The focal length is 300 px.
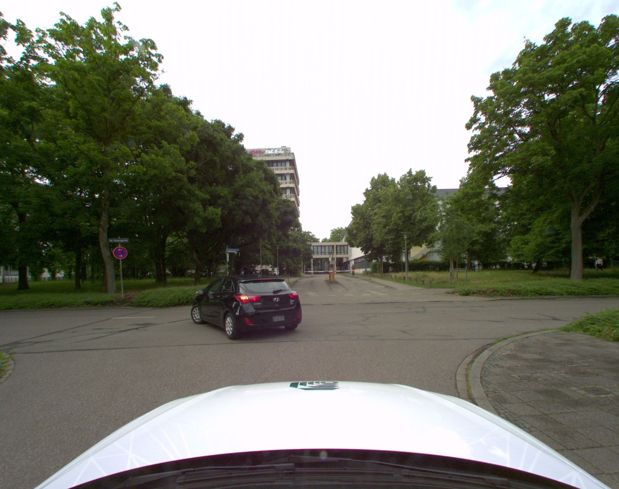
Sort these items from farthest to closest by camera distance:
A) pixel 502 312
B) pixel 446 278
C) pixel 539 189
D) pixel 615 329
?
pixel 446 278, pixel 539 189, pixel 502 312, pixel 615 329

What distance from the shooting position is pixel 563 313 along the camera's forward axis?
9.35 metres

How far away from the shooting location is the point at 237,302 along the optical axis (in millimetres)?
6484

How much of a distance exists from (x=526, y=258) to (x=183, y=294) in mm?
25370

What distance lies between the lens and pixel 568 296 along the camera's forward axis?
14.5 m

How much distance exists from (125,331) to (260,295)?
4.63 meters

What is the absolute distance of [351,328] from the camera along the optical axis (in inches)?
295

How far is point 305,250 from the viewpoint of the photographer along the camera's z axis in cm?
5530

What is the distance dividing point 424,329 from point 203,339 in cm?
539

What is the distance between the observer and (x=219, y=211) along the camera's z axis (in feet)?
59.4

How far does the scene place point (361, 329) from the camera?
288 inches

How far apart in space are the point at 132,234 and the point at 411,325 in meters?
19.5

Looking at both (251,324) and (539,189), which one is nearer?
(251,324)

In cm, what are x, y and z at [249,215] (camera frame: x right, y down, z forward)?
(-411, -188, 2044)

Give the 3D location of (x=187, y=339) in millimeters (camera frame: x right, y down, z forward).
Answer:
(-2888, 2220, 6857)

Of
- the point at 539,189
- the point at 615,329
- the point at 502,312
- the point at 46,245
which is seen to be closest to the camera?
the point at 615,329

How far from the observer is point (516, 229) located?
3126 cm

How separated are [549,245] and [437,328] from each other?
21.7m

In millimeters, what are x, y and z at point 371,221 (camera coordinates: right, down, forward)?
(8296, -2978, 39687)

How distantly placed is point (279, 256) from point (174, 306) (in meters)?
33.8

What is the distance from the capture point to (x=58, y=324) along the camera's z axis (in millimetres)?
9374

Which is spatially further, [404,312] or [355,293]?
[355,293]

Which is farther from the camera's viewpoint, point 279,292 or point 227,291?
point 227,291
